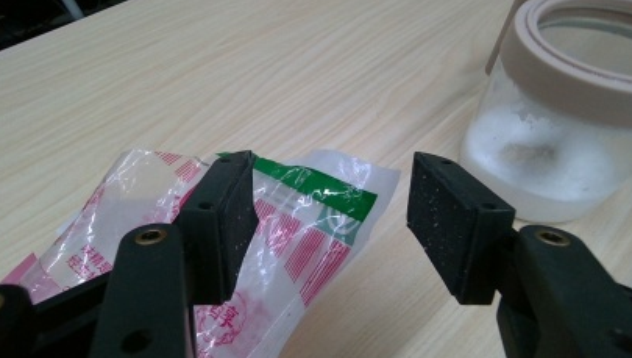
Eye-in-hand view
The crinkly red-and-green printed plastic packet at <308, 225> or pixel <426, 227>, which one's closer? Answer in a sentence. Comparing pixel <426, 227> and the crinkly red-and-green printed plastic packet at <308, 225>, the smaller distance from the camera belongs to pixel <426, 227>.
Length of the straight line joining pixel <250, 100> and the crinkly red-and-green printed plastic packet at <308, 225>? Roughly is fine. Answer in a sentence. The straight-line distance between pixel <250, 100> and the crinkly red-and-green printed plastic packet at <308, 225> is 16 cm.
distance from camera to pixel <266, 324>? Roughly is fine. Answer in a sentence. The depth at pixel <266, 324> is 12 cm.
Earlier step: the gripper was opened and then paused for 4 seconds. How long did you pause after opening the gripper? 4 seconds
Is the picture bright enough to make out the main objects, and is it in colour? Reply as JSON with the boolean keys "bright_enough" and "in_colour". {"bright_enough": true, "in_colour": true}
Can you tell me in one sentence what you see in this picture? Two black gripper fingers reach over a pale wood-grain table holding a crinkled plastic packet with red and green printing and a clear jar with a beige rim and some white contents.
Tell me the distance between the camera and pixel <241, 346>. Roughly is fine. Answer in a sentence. The estimated depth of pixel <241, 346> from the camera is 12 cm.
